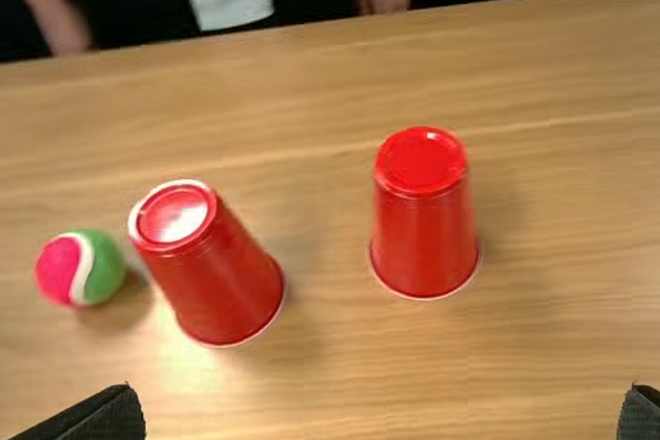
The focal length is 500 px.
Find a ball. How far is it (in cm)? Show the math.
Pixel: (81, 266)
Edges: (72, 231), (87, 306)
Size in the image = sqrt((87 - 72)^2 + (306 - 231)^2) = 76 px
Real size: about 6.3 cm
Depth = focal length * real size / size in the image = 500 * 6.3 / 76 = 41.4 cm
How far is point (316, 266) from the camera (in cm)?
43.2
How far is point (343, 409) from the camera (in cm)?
36.0
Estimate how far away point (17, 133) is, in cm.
57.9
